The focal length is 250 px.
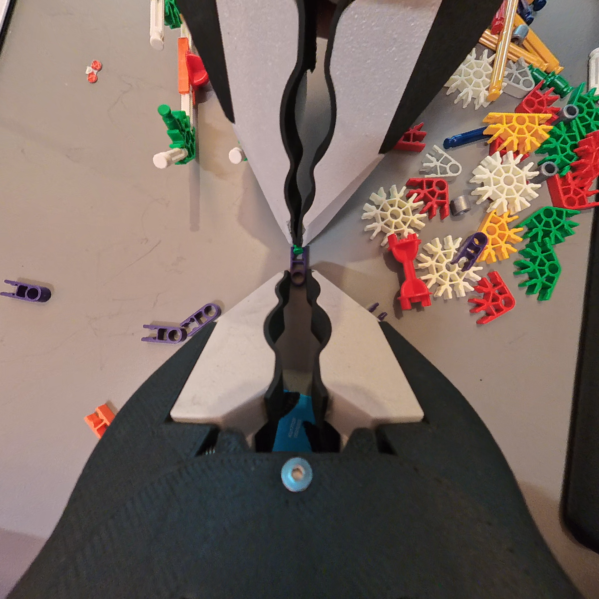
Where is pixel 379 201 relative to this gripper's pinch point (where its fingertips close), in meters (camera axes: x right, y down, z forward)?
(0.049, -0.044, 0.002)

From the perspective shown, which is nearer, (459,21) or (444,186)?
(459,21)

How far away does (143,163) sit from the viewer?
0.161 m

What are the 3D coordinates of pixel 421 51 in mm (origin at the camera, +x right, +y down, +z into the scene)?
(34, -69, 70)

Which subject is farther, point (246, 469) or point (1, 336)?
point (1, 336)

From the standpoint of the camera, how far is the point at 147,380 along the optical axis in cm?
7.3

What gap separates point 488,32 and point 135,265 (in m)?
0.270

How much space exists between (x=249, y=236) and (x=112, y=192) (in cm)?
9.2

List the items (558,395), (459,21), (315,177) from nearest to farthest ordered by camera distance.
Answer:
(459,21) → (315,177) → (558,395)

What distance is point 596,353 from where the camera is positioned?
0.142 metres

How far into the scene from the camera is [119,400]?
0.483 feet

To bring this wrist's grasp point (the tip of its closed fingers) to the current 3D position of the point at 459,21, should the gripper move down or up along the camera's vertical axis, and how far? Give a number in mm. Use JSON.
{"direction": "up", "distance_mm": 56}

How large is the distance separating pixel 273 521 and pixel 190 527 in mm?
14

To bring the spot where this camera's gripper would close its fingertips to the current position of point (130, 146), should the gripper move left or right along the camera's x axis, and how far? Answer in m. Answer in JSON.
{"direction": "left", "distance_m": 0.109}

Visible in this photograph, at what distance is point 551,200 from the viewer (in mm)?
158

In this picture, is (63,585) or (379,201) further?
(379,201)

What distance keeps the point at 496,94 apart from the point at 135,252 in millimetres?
242

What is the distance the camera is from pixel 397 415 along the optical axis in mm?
64

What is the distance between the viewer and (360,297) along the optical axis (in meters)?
0.153

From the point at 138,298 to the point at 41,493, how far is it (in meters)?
0.121

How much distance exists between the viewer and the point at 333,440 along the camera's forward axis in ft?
0.469

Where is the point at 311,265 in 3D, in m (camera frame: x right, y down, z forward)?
(0.007, -0.021, 0.155)

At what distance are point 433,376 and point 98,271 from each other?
0.186 m

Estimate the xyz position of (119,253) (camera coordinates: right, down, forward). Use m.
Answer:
(-0.111, -0.029, 0.155)

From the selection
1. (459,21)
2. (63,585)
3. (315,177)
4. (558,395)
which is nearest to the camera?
(63,585)

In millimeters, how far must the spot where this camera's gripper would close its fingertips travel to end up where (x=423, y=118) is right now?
131

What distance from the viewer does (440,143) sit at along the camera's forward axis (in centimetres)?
16.2
